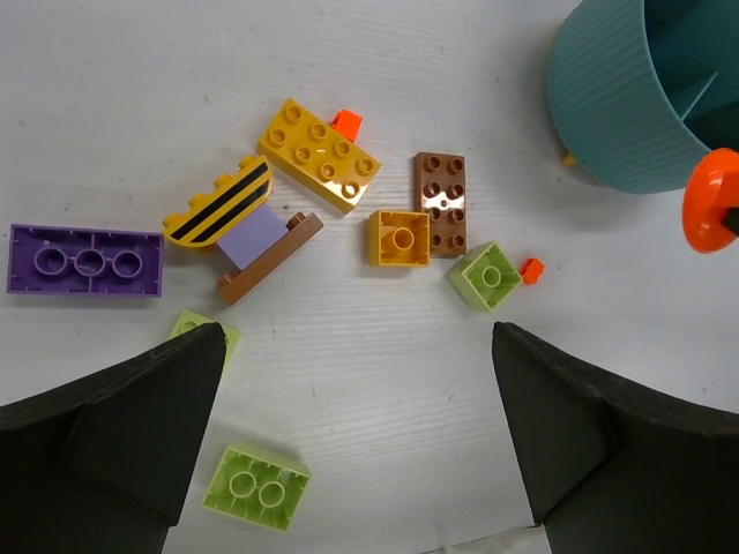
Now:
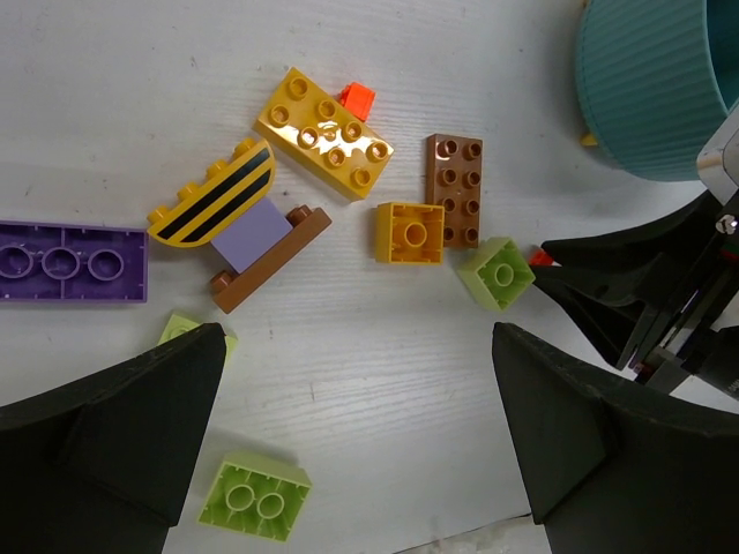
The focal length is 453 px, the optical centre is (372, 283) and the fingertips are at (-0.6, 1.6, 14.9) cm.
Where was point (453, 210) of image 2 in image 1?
[439, 218]
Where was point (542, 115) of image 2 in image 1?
[521, 136]
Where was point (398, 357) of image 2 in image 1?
[395, 358]
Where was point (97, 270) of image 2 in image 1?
[120, 269]
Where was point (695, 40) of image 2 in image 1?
[642, 60]
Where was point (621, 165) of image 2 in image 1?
[601, 180]
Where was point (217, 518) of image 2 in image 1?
[221, 504]
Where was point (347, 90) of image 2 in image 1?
[337, 116]
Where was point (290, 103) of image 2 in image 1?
[286, 126]
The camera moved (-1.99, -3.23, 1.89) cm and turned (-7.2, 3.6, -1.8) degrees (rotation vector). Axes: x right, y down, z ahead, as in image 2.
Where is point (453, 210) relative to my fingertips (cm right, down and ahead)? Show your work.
Same point in image 1: (439, 218)
Lens distortion: small
With the camera's turn undone = (439, 218) rotated by (7.2, -3.6, 1.8) degrees = (414, 161)
Shift in y = 161 − 210 = -49 px
Pixels from centre = 161 − 283 = -122 px
Depth = (focal length × move down − pixels from centre × move ahead) / shift = (453 × (-3.23) − (-122) × 1.89) / (-49) = (-1463.19 − (-230.58)) / (-49) = -1232.61 / (-49) = 25.2 cm
Right of the camera = (x − centre x) × depth / focal length = (453 − 372) × 25.2 / 453 = 4.5 cm
Down from the camera = (y − centre y) × depth / focal length = (210 − 283) × 25.2 / 453 = -4.1 cm
Offset = (right, down, depth) − fingertips = (4.5, -4.1, 25.2) − (-0.6, 1.6, 14.9) = (5.1, -5.7, 10.3) cm
Between the fingers? no
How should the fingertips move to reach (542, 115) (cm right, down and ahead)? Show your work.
Same point in image 1: (521, 136)
Lens distortion: small
With the camera's turn undone = (521, 136) rotated by (7.2, -3.6, 1.8) degrees = (502, 78)
Shift in x = 502 − 542 = -40 px
Pixels from centre = 502 − 372 = 130 px
Depth = (focal length × move right − pixels from centre × move ahead) / shift = (453 × (-1.99) − 130 × 1.89) / (-40) = (-901.47 − 245.7) / (-40) = -1147.17 / (-40) = 28.7 cm
Right of the camera ≈ 10.9 cm
Down from the camera ≈ -10.8 cm
Offset = (right, down, depth) − fingertips = (10.9, -10.8, 28.7) − (-0.6, 1.6, 14.9) = (11.5, -12.4, 13.8) cm
Between the fingers? no
